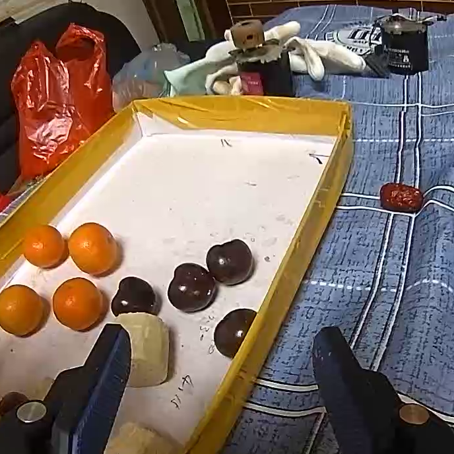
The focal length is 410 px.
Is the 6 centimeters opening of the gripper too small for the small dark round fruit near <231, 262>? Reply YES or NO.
NO

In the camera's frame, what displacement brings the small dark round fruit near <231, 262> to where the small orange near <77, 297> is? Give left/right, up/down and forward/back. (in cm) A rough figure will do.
left by 10, down by 2, back by 0

